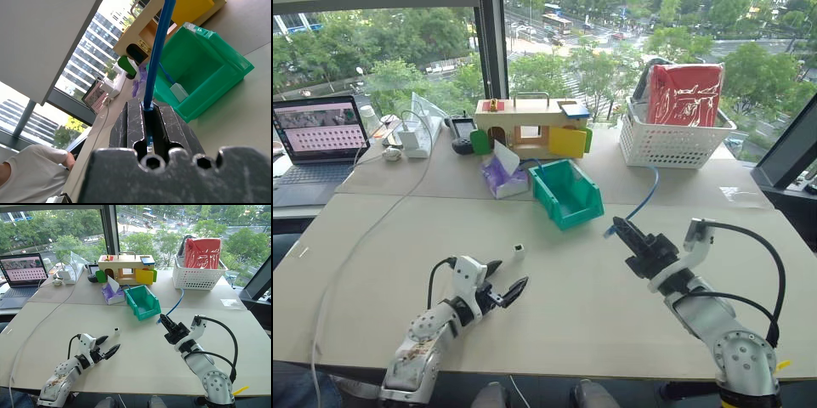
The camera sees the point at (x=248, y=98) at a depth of 0.208 meters.
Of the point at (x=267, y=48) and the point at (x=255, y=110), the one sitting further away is the point at (x=267, y=48).
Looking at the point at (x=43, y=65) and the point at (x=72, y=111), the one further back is the point at (x=72, y=111).
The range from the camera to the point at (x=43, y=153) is 0.912 meters.
